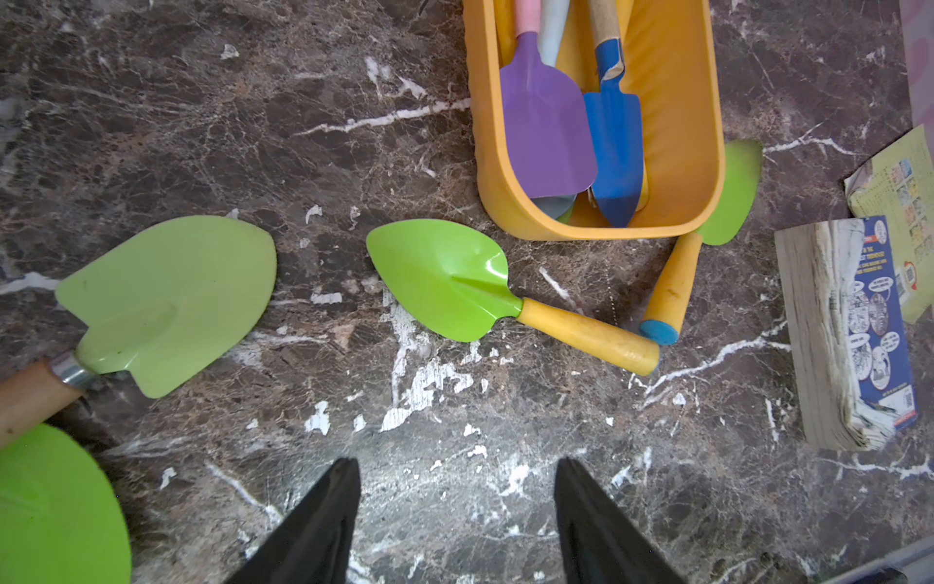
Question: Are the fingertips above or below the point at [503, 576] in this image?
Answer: Above.

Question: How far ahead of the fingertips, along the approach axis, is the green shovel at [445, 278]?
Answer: Approximately 13.9 cm.

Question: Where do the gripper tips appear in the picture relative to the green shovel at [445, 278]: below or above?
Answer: Below.

